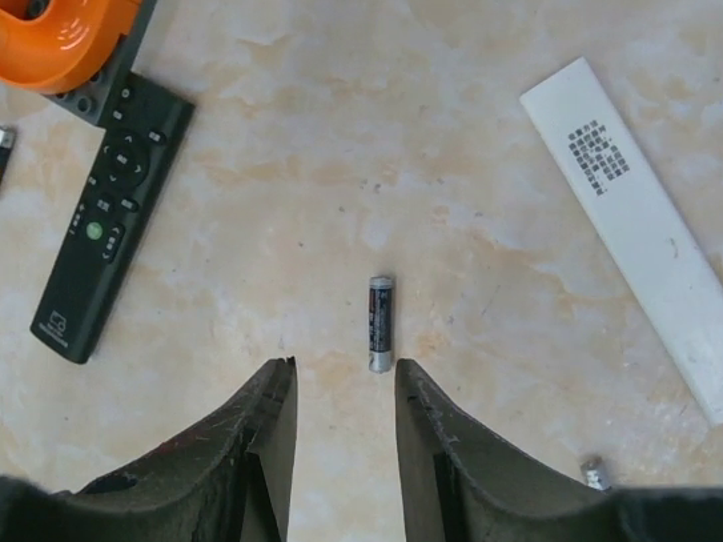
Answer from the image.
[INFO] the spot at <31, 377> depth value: 33.0 cm
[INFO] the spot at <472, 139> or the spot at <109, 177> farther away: the spot at <109, 177>
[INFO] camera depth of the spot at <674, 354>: 22.6 cm
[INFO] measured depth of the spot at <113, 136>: 28.4 cm
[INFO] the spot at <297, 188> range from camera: 27.2 cm
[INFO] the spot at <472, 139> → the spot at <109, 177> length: 17.7 cm
